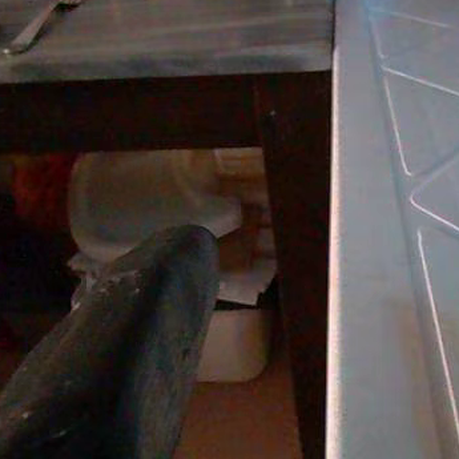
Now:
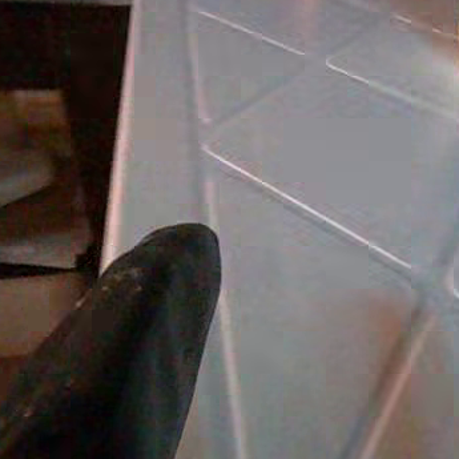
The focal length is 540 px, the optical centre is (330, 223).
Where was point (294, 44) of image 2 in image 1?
out of view
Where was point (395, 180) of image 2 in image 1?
out of view
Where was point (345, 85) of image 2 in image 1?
out of view
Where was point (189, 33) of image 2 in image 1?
[385, 93]
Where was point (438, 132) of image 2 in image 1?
out of view
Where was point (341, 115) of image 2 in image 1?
out of view
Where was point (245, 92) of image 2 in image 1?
[444, 147]
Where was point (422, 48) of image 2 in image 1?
out of view
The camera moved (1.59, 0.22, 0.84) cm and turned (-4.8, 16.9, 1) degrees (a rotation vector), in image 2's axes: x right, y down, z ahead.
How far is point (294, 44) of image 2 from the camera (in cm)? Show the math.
Match in image 1: out of view, so can't triangulate
Depth ≈ 29.4 cm
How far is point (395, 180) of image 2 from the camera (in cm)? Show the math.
Match in image 1: out of view, so can't triangulate
Depth ≈ 20.7 cm
